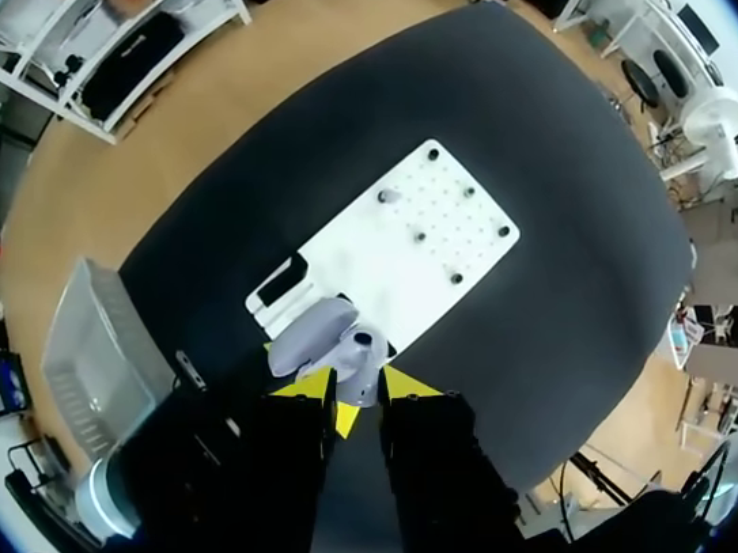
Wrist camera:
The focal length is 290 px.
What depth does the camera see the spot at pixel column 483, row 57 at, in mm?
321
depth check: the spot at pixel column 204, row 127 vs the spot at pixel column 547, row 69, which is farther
spot at pixel column 204, row 127
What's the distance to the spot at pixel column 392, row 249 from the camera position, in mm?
311
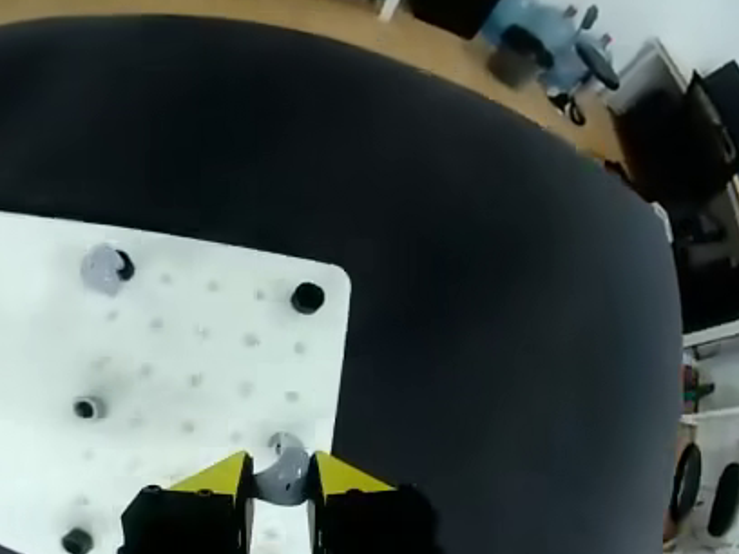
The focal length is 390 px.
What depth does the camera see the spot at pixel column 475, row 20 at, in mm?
1596
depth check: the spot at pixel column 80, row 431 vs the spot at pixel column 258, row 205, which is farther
spot at pixel column 258, row 205
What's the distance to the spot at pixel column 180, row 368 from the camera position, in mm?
136
